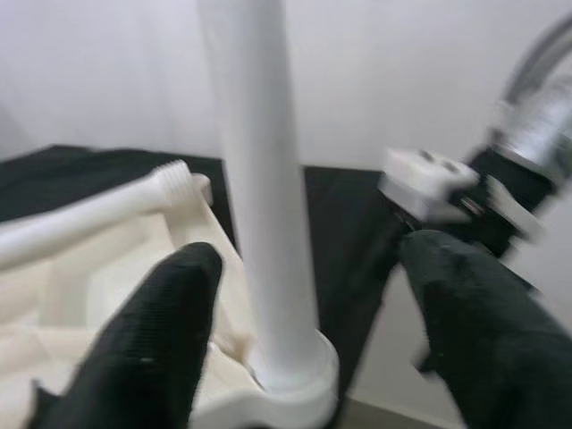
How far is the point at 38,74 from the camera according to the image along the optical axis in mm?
826

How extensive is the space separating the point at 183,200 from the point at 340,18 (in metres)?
0.337

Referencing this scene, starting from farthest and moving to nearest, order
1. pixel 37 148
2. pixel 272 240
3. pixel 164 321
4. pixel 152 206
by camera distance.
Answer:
pixel 37 148, pixel 152 206, pixel 272 240, pixel 164 321

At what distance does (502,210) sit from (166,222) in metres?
0.330

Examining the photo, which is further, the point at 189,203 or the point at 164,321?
the point at 189,203

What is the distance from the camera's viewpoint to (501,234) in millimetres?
226

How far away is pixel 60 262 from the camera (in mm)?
365

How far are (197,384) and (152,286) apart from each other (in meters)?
0.024

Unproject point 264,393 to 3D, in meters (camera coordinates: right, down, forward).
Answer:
(-0.014, 0.109, 0.218)

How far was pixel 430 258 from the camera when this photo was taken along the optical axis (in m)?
0.084

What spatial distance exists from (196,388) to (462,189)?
188 mm

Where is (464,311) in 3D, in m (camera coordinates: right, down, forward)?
(0.034, 0.019, 0.069)

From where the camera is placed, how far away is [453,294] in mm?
72

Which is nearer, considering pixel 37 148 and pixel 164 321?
pixel 164 321

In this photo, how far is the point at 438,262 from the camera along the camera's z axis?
0.265 ft

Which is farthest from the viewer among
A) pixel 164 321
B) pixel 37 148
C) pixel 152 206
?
pixel 37 148

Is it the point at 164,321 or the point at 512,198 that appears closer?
the point at 164,321

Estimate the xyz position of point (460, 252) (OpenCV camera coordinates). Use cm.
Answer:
(3.8, 0.9, 8.0)

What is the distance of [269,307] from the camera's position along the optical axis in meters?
0.203

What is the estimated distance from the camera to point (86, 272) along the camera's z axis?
357 mm

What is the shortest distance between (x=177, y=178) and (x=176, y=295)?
1.143 ft

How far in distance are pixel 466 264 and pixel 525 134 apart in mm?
205

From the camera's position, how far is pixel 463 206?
216 millimetres
